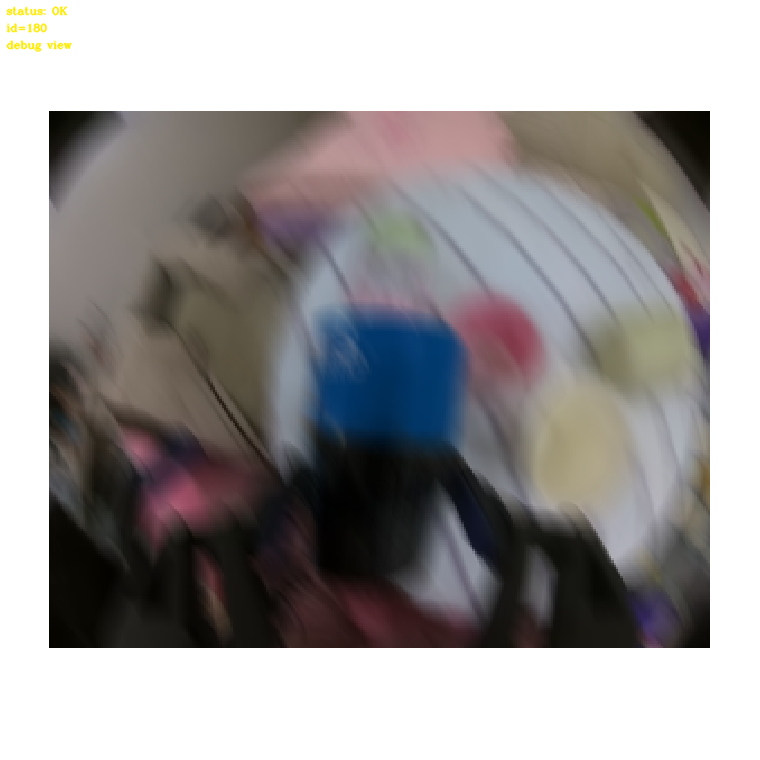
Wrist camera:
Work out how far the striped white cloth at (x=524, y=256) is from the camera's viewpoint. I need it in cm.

20.6

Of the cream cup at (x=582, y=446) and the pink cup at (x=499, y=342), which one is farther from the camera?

pink cup

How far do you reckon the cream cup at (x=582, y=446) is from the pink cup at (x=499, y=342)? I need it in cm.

10.5

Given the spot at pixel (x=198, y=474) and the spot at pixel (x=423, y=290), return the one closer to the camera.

spot at pixel (x=423, y=290)

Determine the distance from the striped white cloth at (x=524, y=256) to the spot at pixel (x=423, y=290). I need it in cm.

14.3

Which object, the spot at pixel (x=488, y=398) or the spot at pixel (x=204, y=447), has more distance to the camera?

spot at pixel (x=204, y=447)

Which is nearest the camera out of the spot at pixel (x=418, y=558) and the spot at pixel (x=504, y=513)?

spot at pixel (x=504, y=513)

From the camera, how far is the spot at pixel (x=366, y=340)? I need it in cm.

8.5

